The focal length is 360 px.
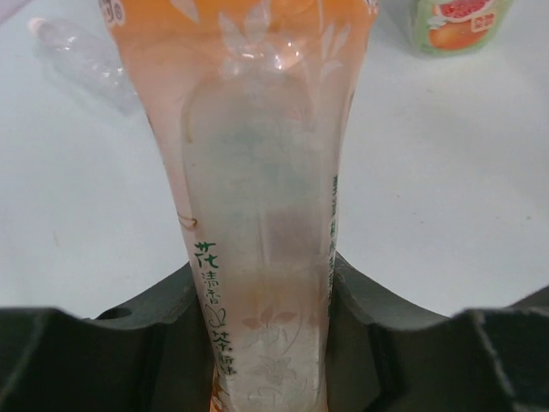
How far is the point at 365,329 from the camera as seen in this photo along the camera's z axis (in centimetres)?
6.2

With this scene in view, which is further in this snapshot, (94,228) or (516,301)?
(94,228)

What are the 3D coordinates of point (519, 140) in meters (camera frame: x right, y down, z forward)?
(0.232, -0.062, 0.333)

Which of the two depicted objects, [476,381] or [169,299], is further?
[169,299]

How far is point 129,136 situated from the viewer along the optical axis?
1.509ft

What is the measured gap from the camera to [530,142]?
1.085 ft

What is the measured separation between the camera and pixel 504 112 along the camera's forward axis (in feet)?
1.12

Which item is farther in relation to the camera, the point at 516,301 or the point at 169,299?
the point at 516,301

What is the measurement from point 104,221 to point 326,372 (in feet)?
1.35

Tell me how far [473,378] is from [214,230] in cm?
6.0

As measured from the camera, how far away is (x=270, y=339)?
0.321 feet

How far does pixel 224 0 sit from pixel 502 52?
1.291 ft

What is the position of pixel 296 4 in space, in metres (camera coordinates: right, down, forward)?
(0.004, -0.037, 0.064)

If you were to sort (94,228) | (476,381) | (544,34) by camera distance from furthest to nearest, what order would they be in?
(94,228)
(544,34)
(476,381)

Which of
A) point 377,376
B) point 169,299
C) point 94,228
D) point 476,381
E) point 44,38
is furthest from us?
point 44,38

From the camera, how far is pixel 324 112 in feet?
0.25

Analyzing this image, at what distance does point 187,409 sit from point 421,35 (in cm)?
37.7

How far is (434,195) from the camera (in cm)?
34.5

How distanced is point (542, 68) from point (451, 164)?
0.12 meters

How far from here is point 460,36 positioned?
33.2 centimetres

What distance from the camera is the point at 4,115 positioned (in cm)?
53.4

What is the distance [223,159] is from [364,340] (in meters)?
0.04

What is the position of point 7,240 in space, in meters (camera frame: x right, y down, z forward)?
(-0.367, 0.048, 0.484)
